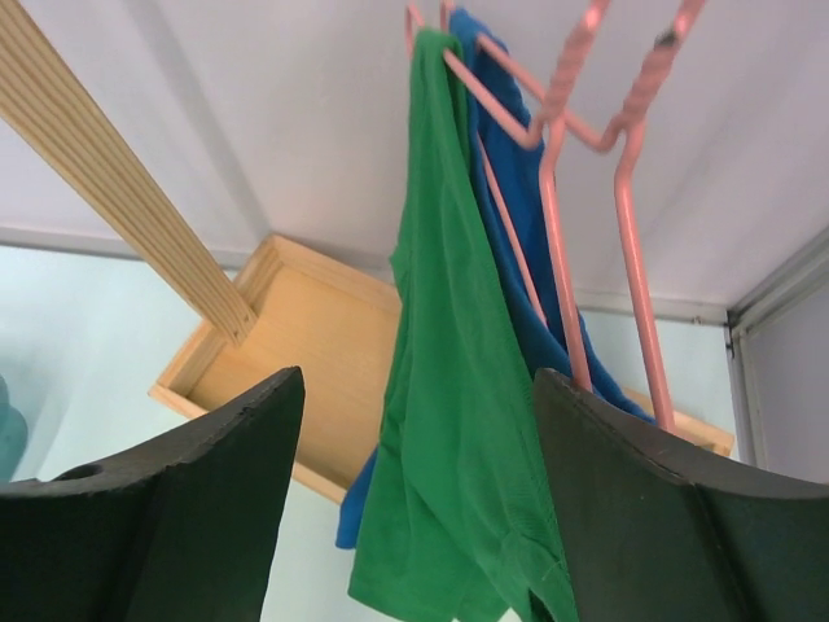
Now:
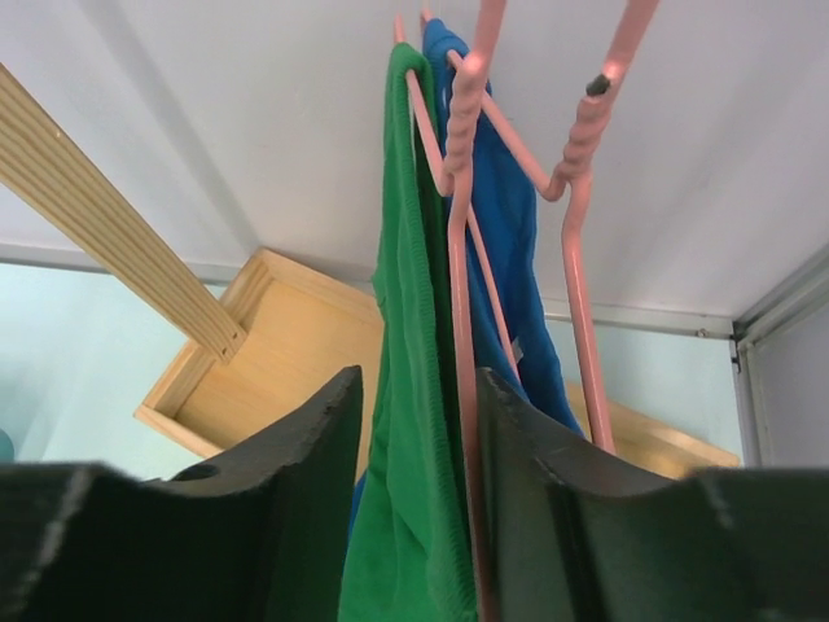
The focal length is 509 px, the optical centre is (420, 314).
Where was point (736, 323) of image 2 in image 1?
[730, 311]
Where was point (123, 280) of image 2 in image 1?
[144, 256]
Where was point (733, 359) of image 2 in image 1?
[727, 345]
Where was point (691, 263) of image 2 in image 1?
[688, 251]
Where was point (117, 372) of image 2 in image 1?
[128, 354]
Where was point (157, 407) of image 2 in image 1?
[171, 386]
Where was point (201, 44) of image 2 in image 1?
[229, 29]
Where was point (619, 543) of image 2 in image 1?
on the gripper
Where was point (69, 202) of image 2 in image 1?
[102, 177]
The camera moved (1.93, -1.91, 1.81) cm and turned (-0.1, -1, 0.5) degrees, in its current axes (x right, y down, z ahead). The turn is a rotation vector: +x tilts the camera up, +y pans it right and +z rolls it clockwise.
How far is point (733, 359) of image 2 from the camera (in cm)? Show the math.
Match in image 1: (727, 345)
Lens distortion: small
Corrected for the turn = (727, 345) rotated by (0.1, 1, -0.5) degrees = (739, 342)
Parallax in y = 342 - 359 = -17 px
Pixels from centre = 342 - 314 = 28 px
Depth = (focal length * move down - pixels from centre * move ahead) / parallax = (509 * (-1.91) - 28 * 1.81) / (-17) = (-972.19 - 50.68) / (-17) = -1022.87 / (-17) = 60.2 cm
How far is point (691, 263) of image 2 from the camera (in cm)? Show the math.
Match in image 1: (688, 251)
Lens distortion: small
Corrected for the turn = (688, 251) rotated by (0.1, 1, -0.5) degrees = (699, 247)
Parallax in y = 247 - 263 = -16 px
Pixels from centre = 247 - 314 = -67 px
Depth = (focal length * move down - pixels from centre * move ahead) / parallax = (509 * (-1.91) - (-67) * 1.81) / (-16) = (-972.19 - (-121.27)) / (-16) = -850.92 / (-16) = 53.2 cm
